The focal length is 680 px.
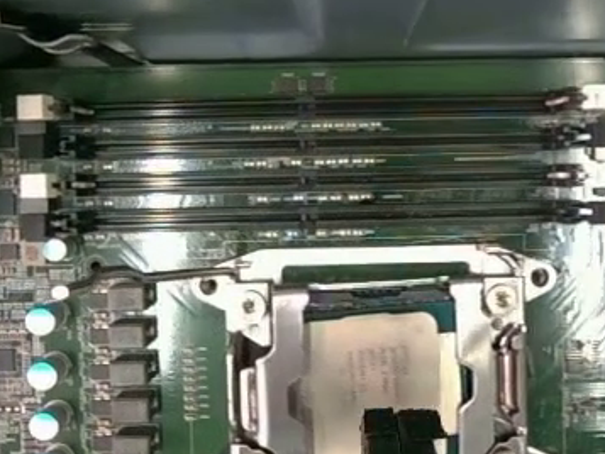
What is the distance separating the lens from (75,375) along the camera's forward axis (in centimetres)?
19.9

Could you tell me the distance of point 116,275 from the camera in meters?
0.196

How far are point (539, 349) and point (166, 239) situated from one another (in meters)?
0.111

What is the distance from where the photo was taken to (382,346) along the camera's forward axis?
18.6cm

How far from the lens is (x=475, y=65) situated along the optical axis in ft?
0.606

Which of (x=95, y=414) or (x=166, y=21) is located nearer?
(x=166, y=21)

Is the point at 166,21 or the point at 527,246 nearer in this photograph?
the point at 166,21

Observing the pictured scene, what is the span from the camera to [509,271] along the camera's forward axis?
0.188 m

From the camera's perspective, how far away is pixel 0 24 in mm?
155

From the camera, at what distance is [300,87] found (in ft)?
0.618

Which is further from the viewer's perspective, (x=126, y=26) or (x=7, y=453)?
(x=7, y=453)

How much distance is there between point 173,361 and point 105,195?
51 millimetres

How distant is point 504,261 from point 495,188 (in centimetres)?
2.1

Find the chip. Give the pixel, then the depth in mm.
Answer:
(377, 358), 186 mm

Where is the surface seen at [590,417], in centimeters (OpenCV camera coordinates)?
(8.4, 5.5, 19.3)

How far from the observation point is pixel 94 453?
0.200 metres

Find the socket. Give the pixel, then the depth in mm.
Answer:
(266, 363), 184 mm

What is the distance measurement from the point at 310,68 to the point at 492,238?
0.071 meters

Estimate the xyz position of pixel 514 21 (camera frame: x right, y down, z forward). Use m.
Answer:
(0.050, -0.049, 0.153)
